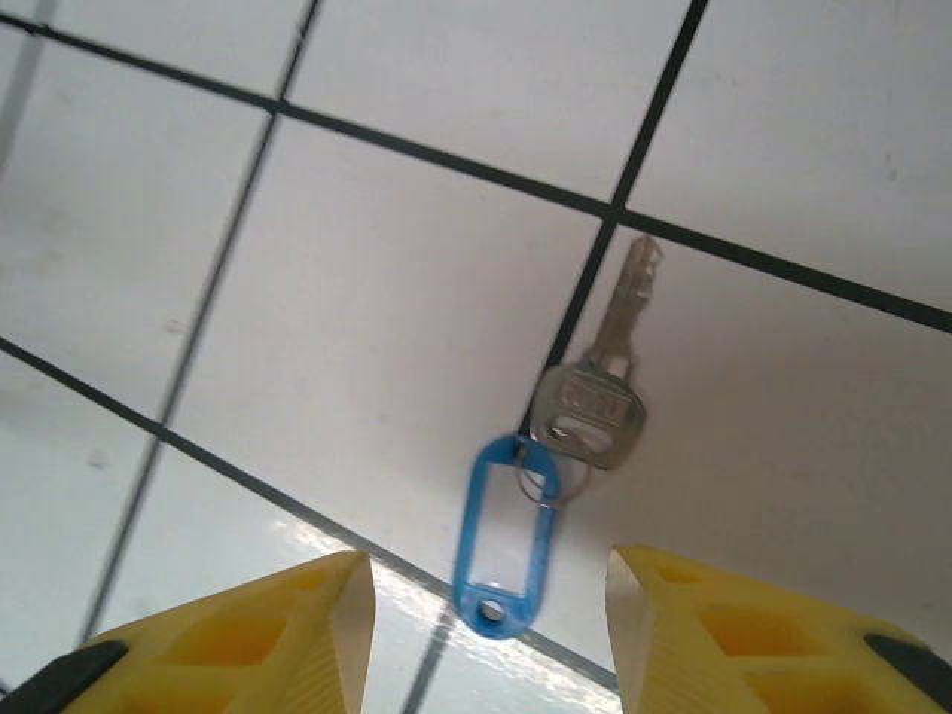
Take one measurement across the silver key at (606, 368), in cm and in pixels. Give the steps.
Real size ≈ 5.1 cm
Endpoints: (567, 453), (661, 253)
Apparent size = sqrt((661 - 567)^2 + (453 - 253)^2) = 221 px
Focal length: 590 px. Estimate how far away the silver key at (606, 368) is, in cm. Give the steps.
Distance = focal length * real size / apparent size = 590 * 5.1 / 221 = 13.6 cm
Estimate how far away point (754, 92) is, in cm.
12.9
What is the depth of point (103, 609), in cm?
17.6
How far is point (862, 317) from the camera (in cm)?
12.2
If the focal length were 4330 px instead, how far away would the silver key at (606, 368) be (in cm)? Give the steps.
Distance = focal length * real size / apparent size = 4330 * 5.1 / 221 = 99.9 cm
